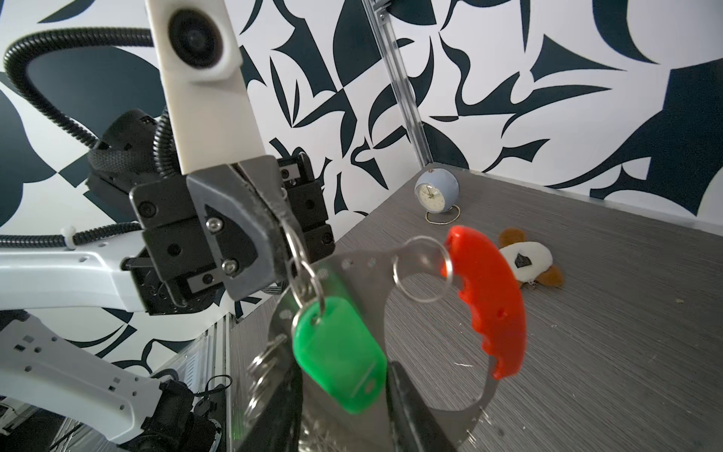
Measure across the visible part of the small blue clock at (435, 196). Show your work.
Physical size ≈ 8.8 cm
Endpoints: (416, 196), (458, 196)
Apparent size = 458 - 416 = 42 px
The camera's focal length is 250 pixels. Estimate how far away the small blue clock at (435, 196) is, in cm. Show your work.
Depth = focal length · physical size / apparent size = 250 · 8.8 / 42 = 52.4 cm
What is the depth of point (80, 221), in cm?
52.3
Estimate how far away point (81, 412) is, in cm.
32.6
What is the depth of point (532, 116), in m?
0.461
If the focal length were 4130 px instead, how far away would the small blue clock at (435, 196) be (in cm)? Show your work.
Depth = focal length · physical size / apparent size = 4130 · 8.8 / 42 = 865.3 cm
